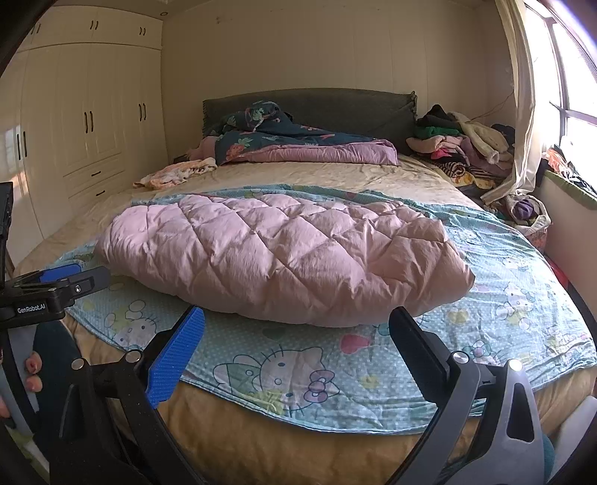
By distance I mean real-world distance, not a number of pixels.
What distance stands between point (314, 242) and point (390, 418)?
0.219 m

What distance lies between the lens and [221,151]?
1445mm

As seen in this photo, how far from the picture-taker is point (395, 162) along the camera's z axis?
1.258 metres

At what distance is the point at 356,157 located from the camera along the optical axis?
1280 mm

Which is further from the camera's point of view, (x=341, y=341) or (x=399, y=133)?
(x=399, y=133)

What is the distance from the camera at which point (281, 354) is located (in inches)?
9.42

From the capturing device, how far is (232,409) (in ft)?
0.597

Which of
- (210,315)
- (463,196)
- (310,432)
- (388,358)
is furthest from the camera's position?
(463,196)

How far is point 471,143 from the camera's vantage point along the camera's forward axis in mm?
1241

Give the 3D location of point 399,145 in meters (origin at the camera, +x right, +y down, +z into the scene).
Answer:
(0.946, -0.914, 1.824)

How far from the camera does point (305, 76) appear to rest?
1.880 meters

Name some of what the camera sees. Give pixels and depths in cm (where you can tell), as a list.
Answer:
- sheet (503,306)
- comforter (279,253): 25.8 cm

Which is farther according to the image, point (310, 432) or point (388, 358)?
point (388, 358)

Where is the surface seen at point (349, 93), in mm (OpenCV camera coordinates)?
(501, -1446, 1799)

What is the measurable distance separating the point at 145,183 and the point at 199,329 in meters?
1.337

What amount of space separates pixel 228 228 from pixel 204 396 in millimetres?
209

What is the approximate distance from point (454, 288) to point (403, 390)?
0.121m

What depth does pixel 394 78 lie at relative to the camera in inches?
67.76
